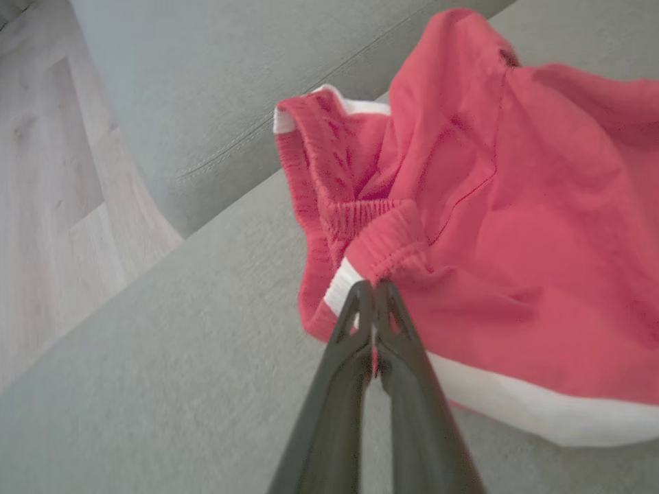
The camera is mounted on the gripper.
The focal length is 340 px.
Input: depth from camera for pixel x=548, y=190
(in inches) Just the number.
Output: 6.0
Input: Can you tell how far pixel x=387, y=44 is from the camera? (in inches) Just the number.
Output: 15.4
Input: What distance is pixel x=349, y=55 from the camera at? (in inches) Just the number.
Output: 15.3
